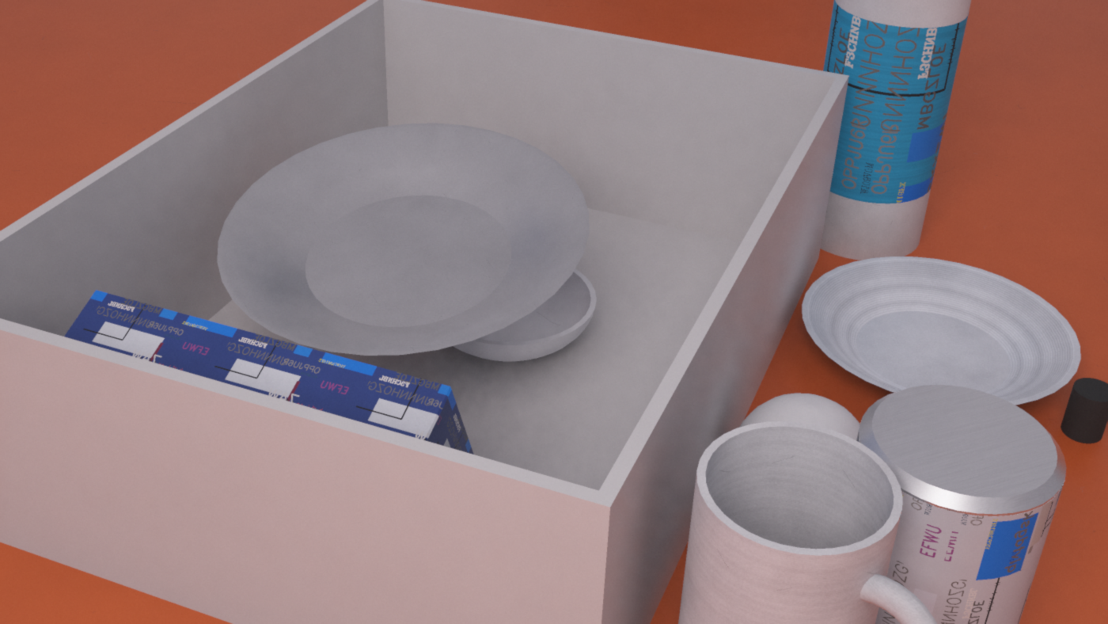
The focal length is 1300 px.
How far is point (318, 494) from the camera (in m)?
0.474
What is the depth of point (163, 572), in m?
0.535
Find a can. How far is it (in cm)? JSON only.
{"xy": [965, 499], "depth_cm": 44.9}
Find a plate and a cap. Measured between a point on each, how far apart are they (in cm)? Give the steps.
Plate: at (403, 239), depth ≈ 66.5 cm
Cap: at (1087, 411), depth ≈ 64.5 cm
Offset in the image plane ≈ 35.2 cm
Depth offset = 66.5 - 64.5 = 2.0 cm
Total distance = √(offset in the image plane² + depth offset²) = √(35.2² + 2.0²) = 35.3 cm
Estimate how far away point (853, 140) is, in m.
0.765
